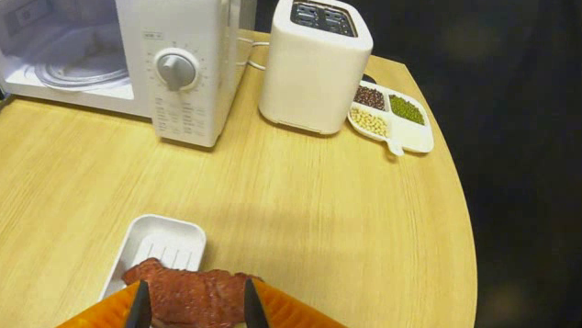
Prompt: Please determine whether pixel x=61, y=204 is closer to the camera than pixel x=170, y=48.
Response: no

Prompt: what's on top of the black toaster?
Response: the toaster is actually white, with a dark panel of slots on its top.

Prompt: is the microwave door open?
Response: yes, it's open

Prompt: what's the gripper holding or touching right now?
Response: a reddish-brown, meat-like strip

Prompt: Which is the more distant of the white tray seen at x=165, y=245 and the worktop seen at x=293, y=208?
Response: the worktop

